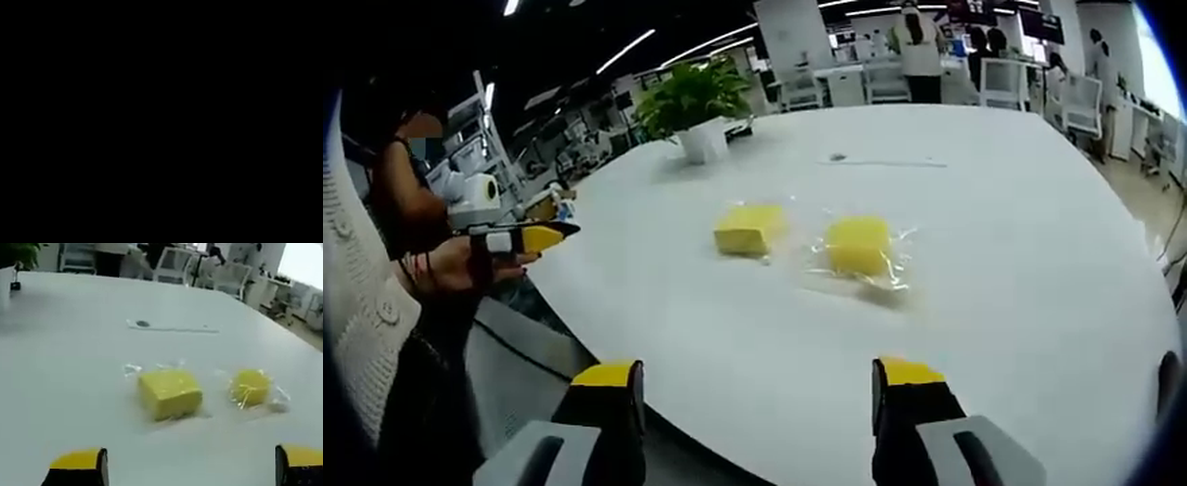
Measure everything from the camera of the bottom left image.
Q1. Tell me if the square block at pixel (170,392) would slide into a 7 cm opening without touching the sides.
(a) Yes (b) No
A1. (b)

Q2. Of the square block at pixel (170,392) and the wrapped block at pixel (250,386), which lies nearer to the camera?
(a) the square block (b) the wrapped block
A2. (a)

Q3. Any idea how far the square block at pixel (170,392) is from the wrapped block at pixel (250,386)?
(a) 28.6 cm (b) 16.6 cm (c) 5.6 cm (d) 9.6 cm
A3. (b)

